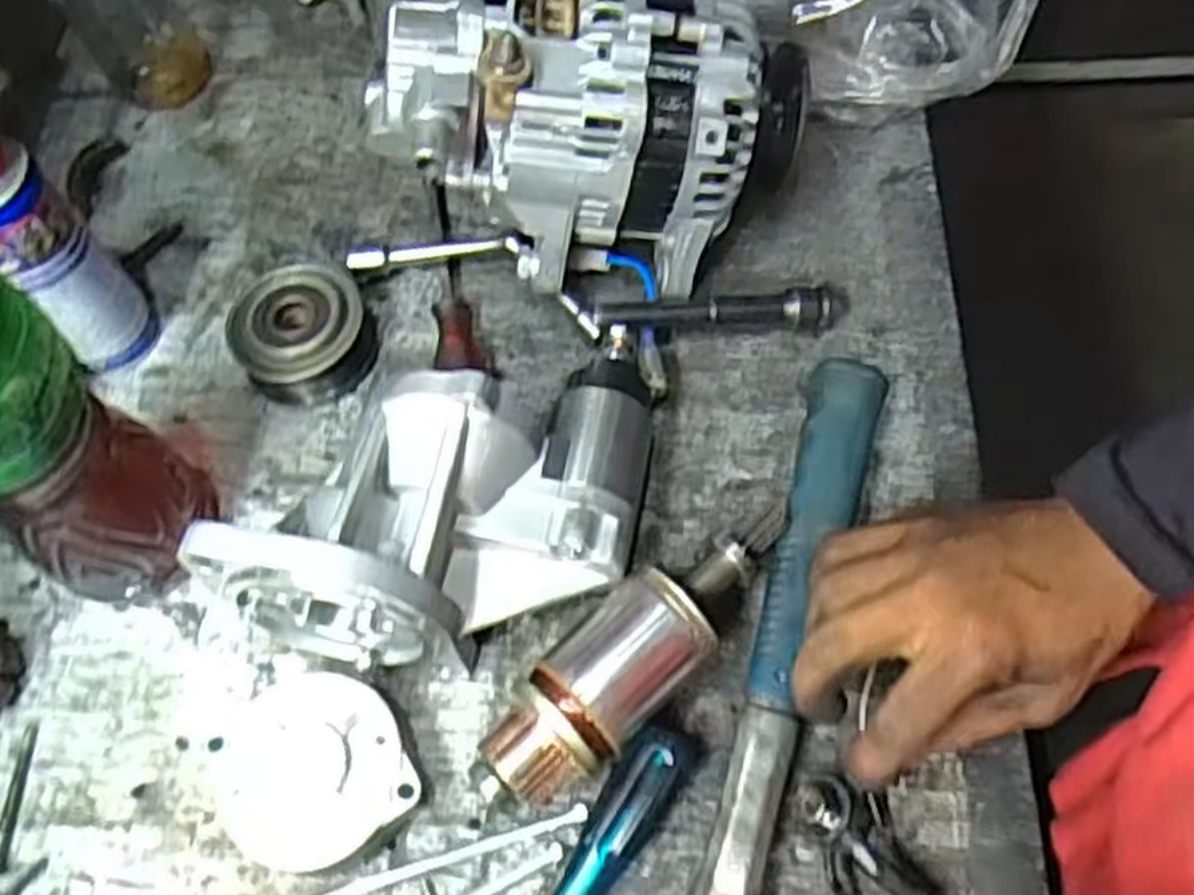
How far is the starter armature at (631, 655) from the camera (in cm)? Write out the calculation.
Edge pixels: (778, 506), (489, 803)
Physical size ≈ 18.6 cm
Size in pixels = √((778 - 489)² + (803 - 506)²) = 414 px
Focal length ≈ 1030 px
Distance from the camera = focal length × physical size / size in pixels = 1030 × 18.6 / 414 = 46.3 cm
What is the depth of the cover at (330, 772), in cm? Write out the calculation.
Edge pixels: (210, 775), (422, 776)
Physical size ≈ 9.3 cm
Size in pixels = √((422 - 210)² + (776 - 775)²) = 212 px
Distance from the camera = focal length × physical size / size in pixels = 1030 × 9.3 / 212 = 45.2 cm
